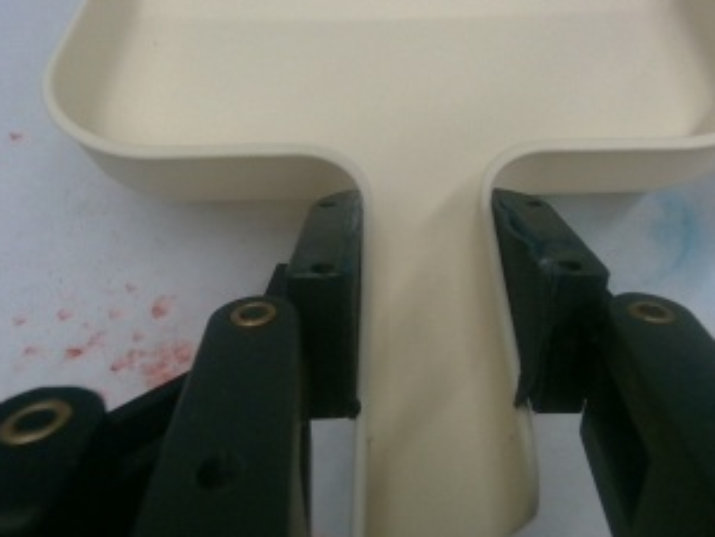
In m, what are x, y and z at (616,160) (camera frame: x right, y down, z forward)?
(0.053, -0.022, 0.101)

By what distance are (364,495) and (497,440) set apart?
25 millimetres

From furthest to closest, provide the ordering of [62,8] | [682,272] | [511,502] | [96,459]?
[62,8], [682,272], [511,502], [96,459]

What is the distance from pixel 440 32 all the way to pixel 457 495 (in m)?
0.124

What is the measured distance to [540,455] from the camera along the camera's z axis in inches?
4.94

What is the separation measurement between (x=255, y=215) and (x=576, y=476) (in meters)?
0.110

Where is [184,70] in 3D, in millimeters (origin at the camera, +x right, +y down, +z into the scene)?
(-48, -55, 146)

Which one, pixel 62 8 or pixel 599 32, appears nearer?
pixel 599 32

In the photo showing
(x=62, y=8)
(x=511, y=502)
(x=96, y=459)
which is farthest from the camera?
(x=62, y=8)

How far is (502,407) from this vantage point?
0.089 metres

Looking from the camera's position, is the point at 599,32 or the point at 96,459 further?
the point at 599,32

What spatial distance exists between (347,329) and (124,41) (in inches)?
4.82

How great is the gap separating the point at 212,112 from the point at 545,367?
109 mm

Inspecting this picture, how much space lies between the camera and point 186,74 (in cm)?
14.5

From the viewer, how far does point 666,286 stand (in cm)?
13.5

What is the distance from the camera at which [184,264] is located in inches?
5.87

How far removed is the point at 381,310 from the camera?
104mm

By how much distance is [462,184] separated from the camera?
119 millimetres

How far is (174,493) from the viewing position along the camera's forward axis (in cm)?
4.1

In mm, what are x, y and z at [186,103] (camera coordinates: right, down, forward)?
(-45, -44, 141)

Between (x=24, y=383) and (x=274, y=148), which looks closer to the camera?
(x=274, y=148)

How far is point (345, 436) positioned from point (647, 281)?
3.60 inches

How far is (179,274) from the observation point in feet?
0.487
